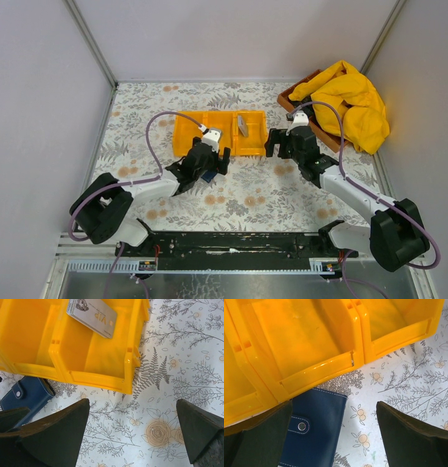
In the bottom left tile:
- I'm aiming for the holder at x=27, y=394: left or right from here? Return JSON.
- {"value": "left"}
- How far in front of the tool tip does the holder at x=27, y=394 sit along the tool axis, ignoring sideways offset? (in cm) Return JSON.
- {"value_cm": 9.5}
